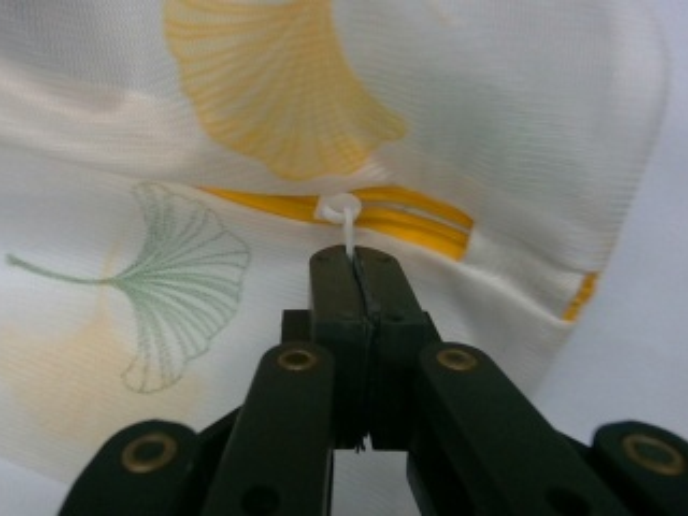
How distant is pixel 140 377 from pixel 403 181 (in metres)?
0.08

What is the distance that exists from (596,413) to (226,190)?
10.8cm

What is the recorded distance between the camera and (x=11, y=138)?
115 mm

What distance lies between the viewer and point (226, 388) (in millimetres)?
111

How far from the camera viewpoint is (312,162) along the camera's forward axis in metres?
0.10

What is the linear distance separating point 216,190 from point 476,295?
0.06 m

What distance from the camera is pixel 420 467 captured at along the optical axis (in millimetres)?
69

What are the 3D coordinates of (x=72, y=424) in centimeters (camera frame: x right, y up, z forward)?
(-7.1, -4.4, 11.7)

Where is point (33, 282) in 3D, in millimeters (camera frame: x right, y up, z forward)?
(-84, -7, 120)

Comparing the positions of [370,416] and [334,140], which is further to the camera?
[334,140]

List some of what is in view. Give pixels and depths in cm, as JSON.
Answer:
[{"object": "small white plastic tag", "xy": [345, 216], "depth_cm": 9.6}]

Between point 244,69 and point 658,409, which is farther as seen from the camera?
point 658,409

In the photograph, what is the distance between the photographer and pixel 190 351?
0.394 ft

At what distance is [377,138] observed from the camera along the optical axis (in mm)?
95

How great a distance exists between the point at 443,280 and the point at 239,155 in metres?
0.05

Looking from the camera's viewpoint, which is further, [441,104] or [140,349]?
[140,349]

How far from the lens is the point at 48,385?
0.387 feet

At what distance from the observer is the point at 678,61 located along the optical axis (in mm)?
135
